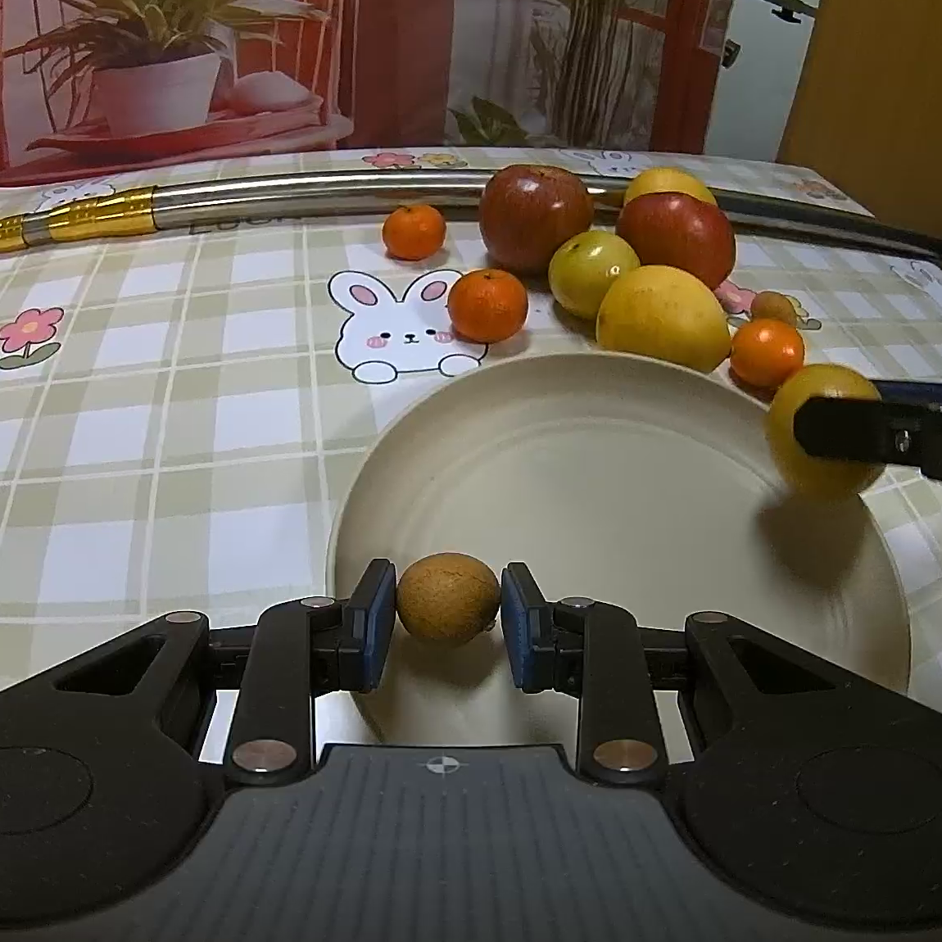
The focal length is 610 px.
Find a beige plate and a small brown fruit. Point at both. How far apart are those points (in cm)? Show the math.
Beige plate: pixel (621, 473), depth ≈ 22.8 cm
Small brown fruit: pixel (448, 595), depth ≈ 14.2 cm
Gap in the image plane ≈ 7.1 cm
Depth gap = 22.8 - 14.2 = 8.6 cm
Total distance = sqrt(gap in the image plane^2 + depth gap^2) = sqrt(7.1^2 + 8.6^2) = 11.2 cm
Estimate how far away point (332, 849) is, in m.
0.046
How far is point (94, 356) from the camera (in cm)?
26.5
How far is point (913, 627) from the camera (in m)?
0.187
